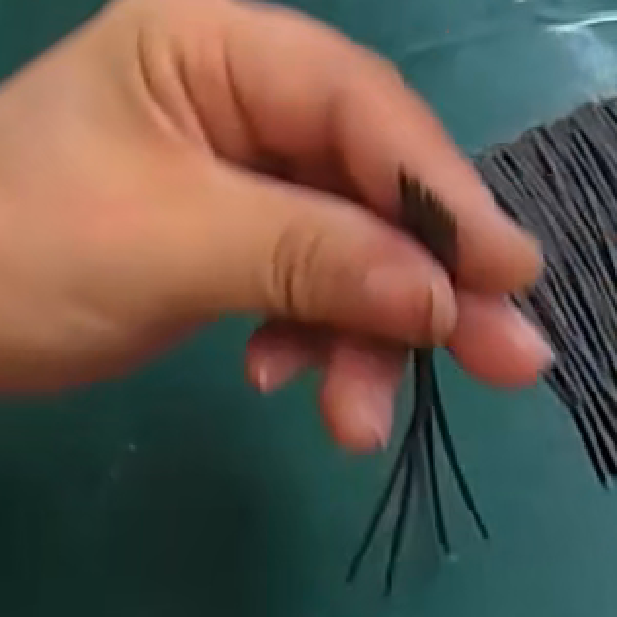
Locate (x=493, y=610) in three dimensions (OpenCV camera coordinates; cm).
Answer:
(4.3, 6.8, 26.3)

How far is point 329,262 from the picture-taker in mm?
191

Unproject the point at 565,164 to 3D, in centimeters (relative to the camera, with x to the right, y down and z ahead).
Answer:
(7.9, -4.3, 33.3)

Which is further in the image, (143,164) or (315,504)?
(315,504)

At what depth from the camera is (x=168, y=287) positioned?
7.75 inches

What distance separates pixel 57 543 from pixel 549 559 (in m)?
0.118

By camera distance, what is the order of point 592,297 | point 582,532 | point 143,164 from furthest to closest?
point 592,297
point 582,532
point 143,164

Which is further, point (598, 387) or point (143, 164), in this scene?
point (598, 387)

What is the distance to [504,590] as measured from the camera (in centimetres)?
26.6

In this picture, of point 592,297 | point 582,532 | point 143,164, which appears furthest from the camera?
point 592,297

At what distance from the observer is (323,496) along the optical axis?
27.6cm

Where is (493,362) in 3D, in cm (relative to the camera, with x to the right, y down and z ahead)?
(3.2, 0.9, 19.6)

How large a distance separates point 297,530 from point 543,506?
0.060 m

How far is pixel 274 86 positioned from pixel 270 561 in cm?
12.6

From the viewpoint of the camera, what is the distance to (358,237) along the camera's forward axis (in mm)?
191

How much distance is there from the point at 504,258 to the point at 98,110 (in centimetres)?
7.8

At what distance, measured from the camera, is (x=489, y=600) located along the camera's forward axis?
26.5 cm

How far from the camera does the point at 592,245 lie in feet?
1.020

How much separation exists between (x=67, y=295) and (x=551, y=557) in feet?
0.445

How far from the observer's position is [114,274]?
19.7 cm

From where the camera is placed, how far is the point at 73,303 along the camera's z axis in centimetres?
20.0

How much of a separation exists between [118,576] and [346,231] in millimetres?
127
